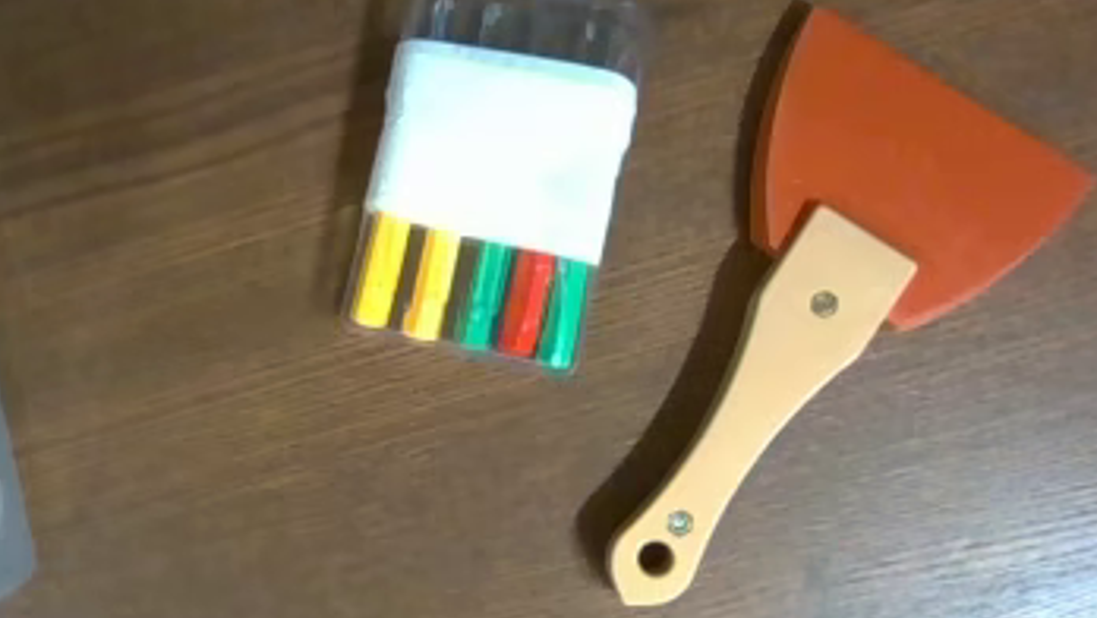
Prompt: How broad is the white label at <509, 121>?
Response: 0.068 m

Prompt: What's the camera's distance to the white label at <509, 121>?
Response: 0.296 m

